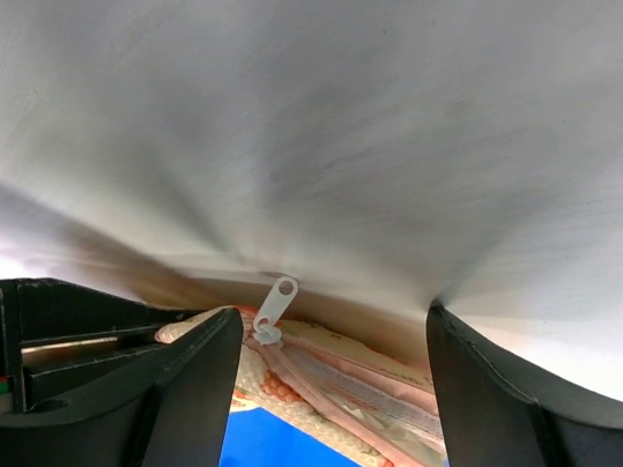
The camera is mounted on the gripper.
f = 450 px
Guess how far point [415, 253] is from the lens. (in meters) 0.112
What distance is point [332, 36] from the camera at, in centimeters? 5.6
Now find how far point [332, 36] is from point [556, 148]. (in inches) 1.4
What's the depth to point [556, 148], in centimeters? 6.2
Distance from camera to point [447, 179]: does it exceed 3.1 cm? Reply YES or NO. YES
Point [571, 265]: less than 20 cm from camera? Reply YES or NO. YES
